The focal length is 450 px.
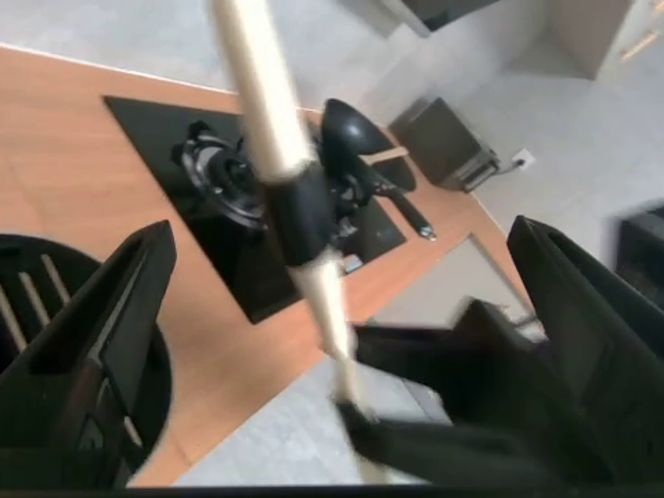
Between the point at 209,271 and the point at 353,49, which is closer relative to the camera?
the point at 209,271

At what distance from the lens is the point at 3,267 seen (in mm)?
198

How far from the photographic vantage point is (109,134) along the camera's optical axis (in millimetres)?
618

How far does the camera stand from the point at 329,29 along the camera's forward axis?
39.75 inches

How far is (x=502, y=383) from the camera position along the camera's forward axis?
0.19 meters

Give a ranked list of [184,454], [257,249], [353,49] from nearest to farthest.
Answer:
[184,454] < [257,249] < [353,49]

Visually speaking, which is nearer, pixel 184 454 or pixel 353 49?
pixel 184 454

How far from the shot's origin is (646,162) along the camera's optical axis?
5.826 ft

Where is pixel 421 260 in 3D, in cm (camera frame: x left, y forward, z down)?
(-23.4, 120.4, 3.2)

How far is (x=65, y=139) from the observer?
21.70 inches

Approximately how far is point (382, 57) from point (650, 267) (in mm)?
1182

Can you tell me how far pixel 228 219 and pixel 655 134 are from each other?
1779mm

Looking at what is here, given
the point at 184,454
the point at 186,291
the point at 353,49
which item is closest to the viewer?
the point at 184,454

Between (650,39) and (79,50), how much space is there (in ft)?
6.41

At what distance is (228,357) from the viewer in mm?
553

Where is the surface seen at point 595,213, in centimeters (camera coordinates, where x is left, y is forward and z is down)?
(-106.8, 185.9, -14.3)

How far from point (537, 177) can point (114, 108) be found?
68.43 inches

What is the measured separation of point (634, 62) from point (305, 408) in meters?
1.82

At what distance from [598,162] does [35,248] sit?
2.05 m

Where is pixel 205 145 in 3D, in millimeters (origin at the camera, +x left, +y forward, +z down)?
(214, 748, -174)

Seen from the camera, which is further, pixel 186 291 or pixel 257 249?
pixel 257 249

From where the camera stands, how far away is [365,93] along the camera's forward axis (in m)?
1.37

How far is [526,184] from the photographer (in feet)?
6.36
